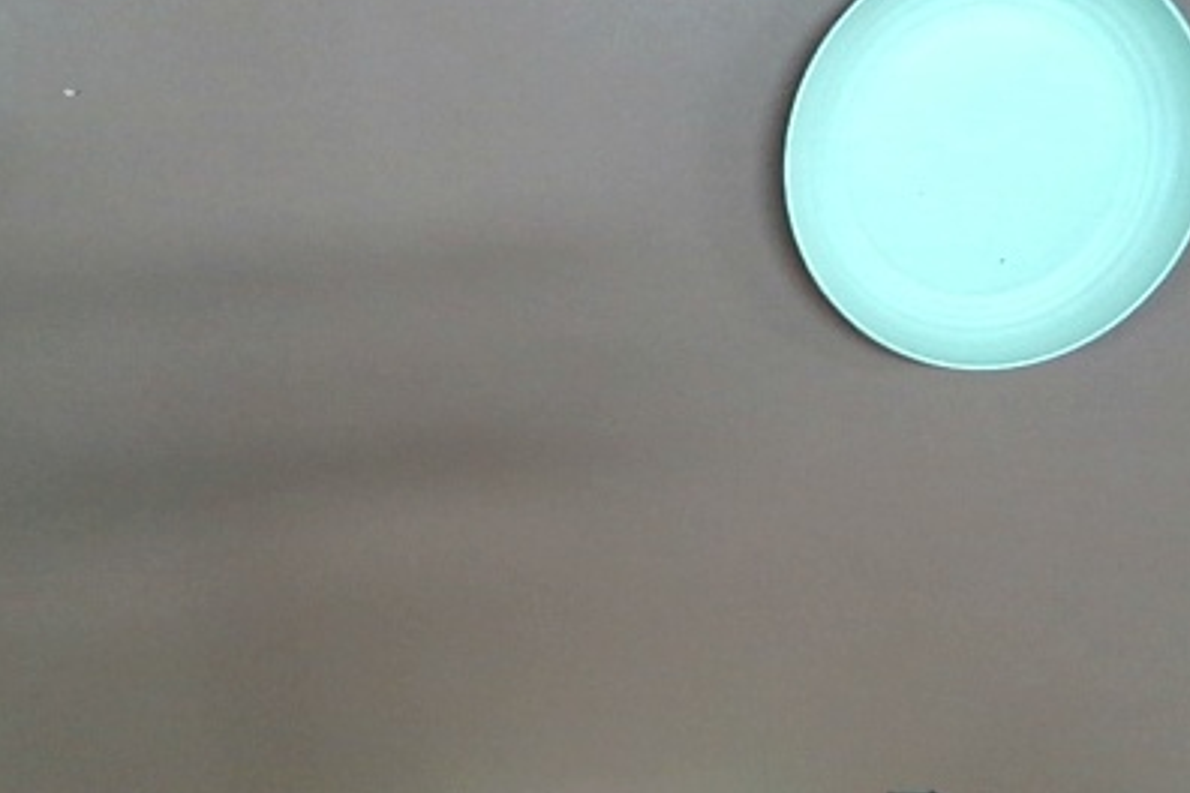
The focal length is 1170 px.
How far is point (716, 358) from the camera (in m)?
0.657
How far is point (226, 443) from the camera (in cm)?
67.0
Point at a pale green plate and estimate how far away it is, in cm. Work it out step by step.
Location: (1005, 112)
Edge pixels: (854, 5), (1145, 296)
Apparent span = √((1145 - 854)² + (296 - 5)²) = 412 px
Actual span ≈ 22.2 cm
Depth = focal length · actual span / apparent span = 1170 · 22.2 / 412 = 63.0 cm
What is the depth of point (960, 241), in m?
0.634
